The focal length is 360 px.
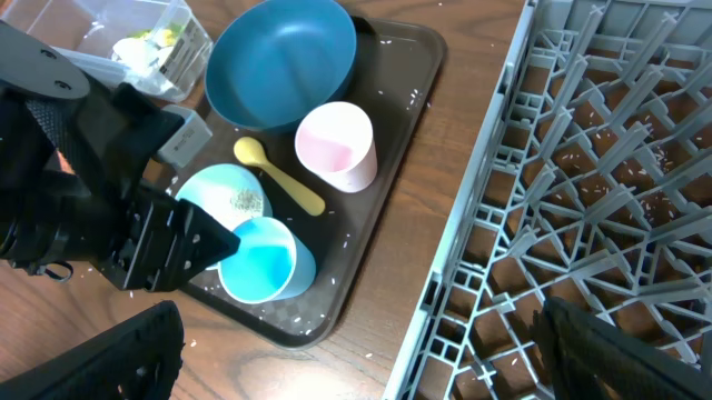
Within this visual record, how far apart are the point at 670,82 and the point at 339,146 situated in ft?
1.10

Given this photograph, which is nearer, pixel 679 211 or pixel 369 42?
pixel 679 211

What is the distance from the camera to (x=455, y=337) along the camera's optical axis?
1.089 feet

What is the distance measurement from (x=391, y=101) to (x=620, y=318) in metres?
0.32

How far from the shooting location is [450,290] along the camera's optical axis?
34.1cm

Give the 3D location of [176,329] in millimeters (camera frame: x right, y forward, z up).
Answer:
(-46, 93, -34)

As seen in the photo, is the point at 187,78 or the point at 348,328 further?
the point at 187,78

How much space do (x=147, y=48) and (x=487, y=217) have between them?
0.46 metres

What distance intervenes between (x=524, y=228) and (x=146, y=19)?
62.5 cm

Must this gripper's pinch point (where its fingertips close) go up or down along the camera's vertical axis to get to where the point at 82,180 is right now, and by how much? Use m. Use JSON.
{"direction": "up", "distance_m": 0.046}

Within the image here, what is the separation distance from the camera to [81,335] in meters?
0.44

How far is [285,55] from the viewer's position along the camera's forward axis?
500mm

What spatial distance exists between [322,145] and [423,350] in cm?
22.2

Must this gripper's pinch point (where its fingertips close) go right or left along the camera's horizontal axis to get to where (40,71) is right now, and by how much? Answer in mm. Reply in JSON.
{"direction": "left", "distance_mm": 152}

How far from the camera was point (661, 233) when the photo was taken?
12.05 inches

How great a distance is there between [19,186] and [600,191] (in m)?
0.44

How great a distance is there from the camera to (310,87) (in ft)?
1.55

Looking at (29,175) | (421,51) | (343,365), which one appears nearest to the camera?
(29,175)

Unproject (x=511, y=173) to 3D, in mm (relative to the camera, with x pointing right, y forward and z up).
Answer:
(162, 369, 25)

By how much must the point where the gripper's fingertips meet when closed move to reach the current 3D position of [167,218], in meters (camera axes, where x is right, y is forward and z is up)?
(-0.128, 0.154, 0.021)

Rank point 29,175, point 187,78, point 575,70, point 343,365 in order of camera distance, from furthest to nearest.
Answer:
1. point 187,78
2. point 343,365
3. point 575,70
4. point 29,175

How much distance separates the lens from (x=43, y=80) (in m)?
0.17

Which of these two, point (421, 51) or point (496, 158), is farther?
point (421, 51)

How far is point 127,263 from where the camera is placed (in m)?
0.24

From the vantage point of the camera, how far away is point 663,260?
12.10 inches

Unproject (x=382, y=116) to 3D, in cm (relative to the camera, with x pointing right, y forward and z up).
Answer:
(3.6, 43.5, 9.9)

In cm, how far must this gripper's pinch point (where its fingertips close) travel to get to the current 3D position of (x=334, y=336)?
29.5
